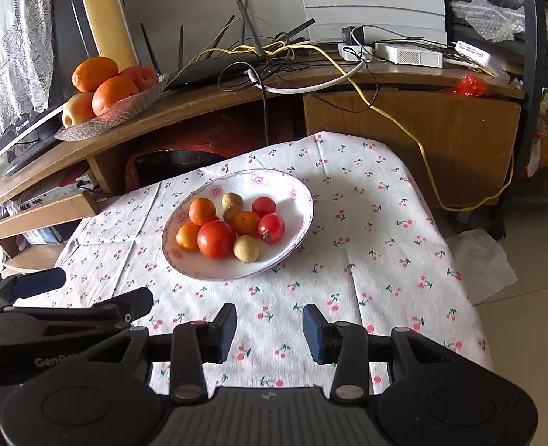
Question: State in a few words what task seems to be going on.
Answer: Picking or placing produce with a gripper

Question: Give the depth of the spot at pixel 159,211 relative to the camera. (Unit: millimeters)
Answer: Approximately 420mm.

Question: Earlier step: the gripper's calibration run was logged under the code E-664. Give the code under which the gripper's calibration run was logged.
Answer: The calibration run was logged under the code E-664.

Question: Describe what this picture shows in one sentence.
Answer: A robot gripper is held over a table with a floral-patterned cloth and an oval bowl of assorted round produce, with a wooden desk holding cables and electronics behind it.

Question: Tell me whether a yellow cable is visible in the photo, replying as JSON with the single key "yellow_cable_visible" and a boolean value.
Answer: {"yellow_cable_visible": true}

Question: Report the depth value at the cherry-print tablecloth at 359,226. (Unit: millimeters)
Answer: I'd estimate 306mm.

